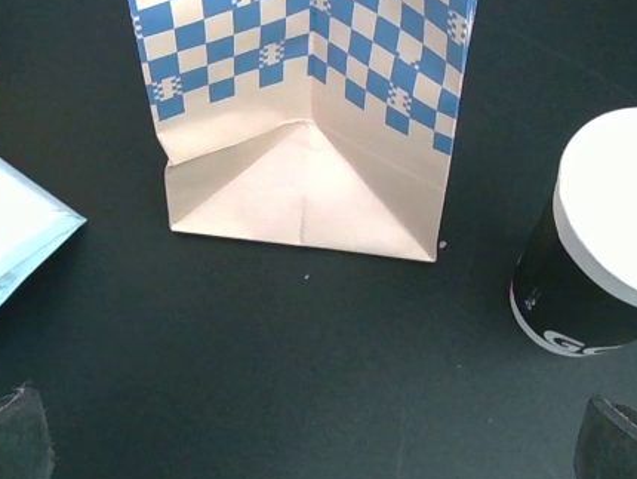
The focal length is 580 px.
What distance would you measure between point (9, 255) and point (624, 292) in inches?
11.05

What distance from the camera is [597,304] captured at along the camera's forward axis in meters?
0.24

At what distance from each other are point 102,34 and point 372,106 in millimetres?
251

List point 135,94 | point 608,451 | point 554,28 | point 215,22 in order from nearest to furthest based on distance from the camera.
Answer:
point 608,451, point 215,22, point 135,94, point 554,28

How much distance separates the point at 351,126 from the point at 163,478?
0.616 ft

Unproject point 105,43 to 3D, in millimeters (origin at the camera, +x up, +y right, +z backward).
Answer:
(137, -149, -402)

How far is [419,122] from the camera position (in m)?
0.23

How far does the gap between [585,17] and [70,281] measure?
0.39 m

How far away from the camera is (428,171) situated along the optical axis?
0.845ft

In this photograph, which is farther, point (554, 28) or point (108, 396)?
point (554, 28)

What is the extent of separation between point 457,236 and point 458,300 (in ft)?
0.13

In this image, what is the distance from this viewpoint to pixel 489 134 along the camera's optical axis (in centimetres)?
37.0

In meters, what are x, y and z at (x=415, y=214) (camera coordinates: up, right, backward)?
(0.013, 0.049, -0.297)

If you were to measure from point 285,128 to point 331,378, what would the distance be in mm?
128

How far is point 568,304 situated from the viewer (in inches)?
9.98

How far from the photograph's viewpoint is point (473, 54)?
40.2cm

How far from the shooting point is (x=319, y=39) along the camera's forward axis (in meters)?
0.25

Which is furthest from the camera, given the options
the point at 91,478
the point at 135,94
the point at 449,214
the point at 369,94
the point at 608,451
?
the point at 135,94

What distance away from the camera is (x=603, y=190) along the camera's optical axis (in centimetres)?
22.3

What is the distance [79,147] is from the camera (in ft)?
1.18

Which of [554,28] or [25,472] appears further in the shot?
[554,28]

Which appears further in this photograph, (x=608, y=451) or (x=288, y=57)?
(x=288, y=57)

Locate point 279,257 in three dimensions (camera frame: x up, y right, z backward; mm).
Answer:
(-10, -22, -328)
